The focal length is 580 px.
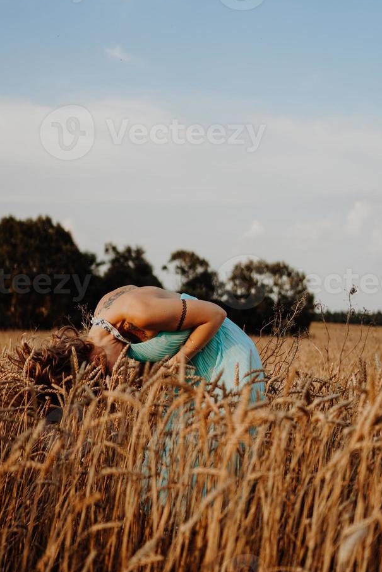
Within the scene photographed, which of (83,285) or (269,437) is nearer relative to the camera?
(269,437)

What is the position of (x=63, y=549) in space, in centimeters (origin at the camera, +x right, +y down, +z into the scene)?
(-45, 94, 206)

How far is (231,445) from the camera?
1350 millimetres

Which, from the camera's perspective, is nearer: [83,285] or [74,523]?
[74,523]

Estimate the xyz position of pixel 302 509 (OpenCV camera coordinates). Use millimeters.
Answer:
(405, 810, 2106)

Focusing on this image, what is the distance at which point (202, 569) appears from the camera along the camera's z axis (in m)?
1.56

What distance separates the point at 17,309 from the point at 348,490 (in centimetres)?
2005

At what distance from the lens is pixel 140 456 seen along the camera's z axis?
72.2 inches

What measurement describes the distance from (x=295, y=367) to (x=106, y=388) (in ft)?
4.92

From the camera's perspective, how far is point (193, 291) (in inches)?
1045

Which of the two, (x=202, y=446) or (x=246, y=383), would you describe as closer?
(x=246, y=383)

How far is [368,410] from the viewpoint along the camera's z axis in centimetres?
142

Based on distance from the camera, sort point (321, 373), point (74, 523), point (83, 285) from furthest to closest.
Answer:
point (83, 285) > point (321, 373) > point (74, 523)

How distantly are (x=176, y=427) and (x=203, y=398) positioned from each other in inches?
8.0

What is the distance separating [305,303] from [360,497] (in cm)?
306

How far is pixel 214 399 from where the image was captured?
193cm

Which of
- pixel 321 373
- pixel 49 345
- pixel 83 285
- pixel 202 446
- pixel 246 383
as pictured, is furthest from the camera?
pixel 83 285

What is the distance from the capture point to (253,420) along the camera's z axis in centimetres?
151

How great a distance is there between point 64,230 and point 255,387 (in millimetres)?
21944

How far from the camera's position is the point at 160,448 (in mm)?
1982

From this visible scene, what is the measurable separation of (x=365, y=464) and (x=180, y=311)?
1.75 m

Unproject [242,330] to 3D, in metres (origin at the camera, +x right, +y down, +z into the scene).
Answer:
(0.32, 0.28, 3.68)

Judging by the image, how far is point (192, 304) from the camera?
317 centimetres
